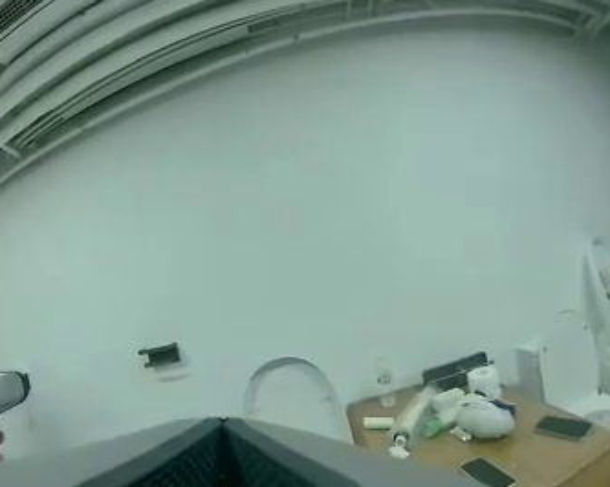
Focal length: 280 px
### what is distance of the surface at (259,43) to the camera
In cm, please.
137.3 centimeters

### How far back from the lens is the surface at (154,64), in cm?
127.9 centimeters

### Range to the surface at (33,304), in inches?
43.3 inches

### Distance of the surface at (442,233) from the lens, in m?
1.227 meters

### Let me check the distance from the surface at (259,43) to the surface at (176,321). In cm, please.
152.6 centimeters

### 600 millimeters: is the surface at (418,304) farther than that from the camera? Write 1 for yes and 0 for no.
1

